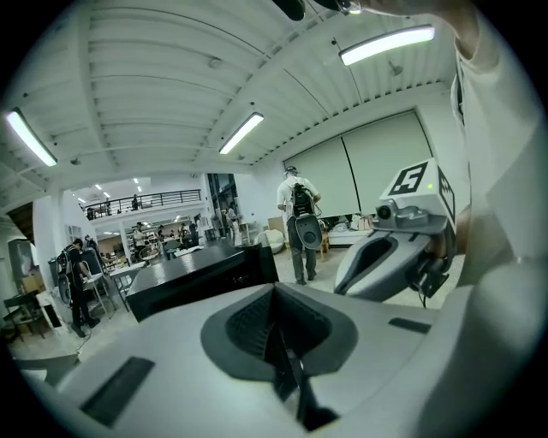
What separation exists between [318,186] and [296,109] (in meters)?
1.801

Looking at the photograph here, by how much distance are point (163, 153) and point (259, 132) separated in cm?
214.6

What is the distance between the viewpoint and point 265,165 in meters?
3.772

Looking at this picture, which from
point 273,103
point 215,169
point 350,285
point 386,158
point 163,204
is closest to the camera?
point 350,285

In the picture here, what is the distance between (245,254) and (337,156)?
123.48 inches

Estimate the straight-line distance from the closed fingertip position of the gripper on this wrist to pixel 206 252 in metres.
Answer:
0.505

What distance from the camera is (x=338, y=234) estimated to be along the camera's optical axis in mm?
2762

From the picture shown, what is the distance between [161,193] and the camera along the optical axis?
3928 millimetres

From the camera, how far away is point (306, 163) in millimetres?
3147

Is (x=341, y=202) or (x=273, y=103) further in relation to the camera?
(x=341, y=202)

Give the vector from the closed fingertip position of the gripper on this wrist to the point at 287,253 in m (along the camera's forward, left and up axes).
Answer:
(3.284, -0.368, -0.866)

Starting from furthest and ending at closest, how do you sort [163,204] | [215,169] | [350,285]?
[163,204], [215,169], [350,285]

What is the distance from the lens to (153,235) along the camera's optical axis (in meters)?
3.696

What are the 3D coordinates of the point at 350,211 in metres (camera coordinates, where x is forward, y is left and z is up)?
(2.700, -1.772, 0.181)

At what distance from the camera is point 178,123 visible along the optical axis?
5.045 ft

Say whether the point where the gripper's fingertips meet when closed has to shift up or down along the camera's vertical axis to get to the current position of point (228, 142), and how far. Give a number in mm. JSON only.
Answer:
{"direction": "up", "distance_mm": 1490}

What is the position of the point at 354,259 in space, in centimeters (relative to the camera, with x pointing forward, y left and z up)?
(12.9, -9.1, -4.5)

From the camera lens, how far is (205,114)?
1595 mm

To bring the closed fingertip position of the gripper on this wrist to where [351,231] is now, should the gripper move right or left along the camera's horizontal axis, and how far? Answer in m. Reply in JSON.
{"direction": "right", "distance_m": 1.711}

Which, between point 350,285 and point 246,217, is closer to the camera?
point 350,285

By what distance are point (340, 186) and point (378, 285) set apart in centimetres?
314.8

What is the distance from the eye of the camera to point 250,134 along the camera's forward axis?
2.467 metres

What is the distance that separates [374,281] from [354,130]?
133.82 inches

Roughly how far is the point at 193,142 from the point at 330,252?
3766 mm

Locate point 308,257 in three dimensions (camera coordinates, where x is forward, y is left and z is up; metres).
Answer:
(1.830, -0.523, -0.569)

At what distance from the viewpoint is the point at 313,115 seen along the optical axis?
2132 mm
